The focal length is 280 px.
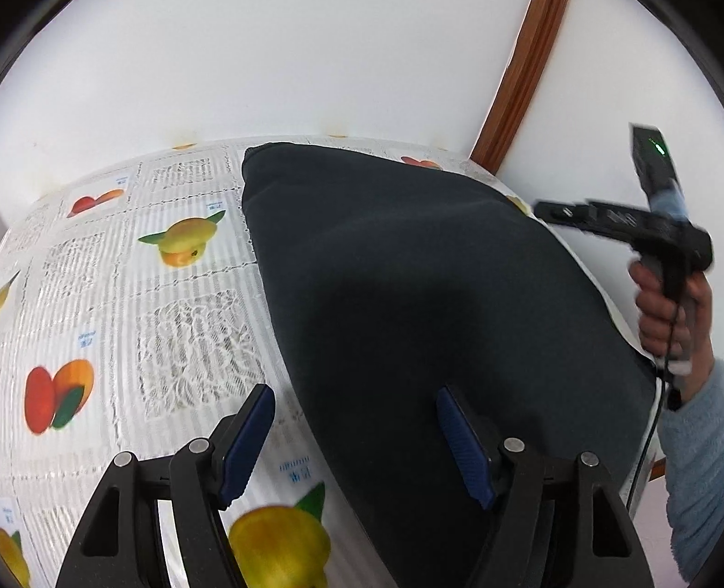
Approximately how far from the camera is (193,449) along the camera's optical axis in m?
0.063

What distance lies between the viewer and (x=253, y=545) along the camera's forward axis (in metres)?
0.090

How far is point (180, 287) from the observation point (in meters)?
0.180

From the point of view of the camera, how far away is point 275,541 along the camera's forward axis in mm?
95

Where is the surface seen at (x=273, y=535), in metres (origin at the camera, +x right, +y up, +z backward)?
(-0.044, -0.119, -0.097)

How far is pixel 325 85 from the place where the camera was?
1.178ft

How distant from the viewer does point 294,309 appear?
0.466 ft

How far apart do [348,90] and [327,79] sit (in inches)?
1.79

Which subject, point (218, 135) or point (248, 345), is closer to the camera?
point (248, 345)

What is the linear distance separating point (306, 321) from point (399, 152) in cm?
43.2

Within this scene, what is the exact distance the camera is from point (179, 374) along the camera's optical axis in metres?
0.140

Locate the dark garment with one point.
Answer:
(429, 290)

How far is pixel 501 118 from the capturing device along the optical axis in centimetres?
50.0

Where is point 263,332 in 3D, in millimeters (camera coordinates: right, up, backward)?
(-64, -24, -175)

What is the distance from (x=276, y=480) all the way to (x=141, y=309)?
150 mm

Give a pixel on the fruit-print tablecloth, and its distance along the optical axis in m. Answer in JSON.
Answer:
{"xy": [129, 281], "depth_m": 0.170}

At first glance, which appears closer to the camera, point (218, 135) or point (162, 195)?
point (162, 195)

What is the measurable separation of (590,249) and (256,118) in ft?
2.181

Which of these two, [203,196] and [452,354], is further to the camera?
[203,196]
